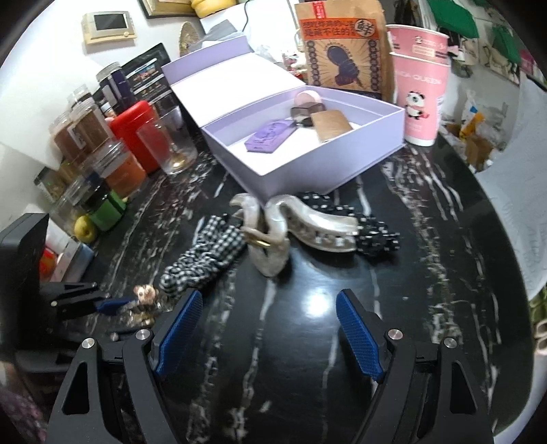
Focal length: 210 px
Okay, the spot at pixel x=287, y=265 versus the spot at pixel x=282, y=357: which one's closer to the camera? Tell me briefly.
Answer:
Closer: the spot at pixel x=282, y=357
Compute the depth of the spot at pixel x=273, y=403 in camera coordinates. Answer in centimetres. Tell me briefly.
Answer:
Somewhere near 10.9 cm.
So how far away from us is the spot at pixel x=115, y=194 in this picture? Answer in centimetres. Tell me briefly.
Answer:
The spot at pixel x=115, y=194 sits about 29.8 cm away.
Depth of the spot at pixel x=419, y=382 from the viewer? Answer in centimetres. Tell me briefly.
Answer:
The spot at pixel x=419, y=382 sits about 8.7 cm away.
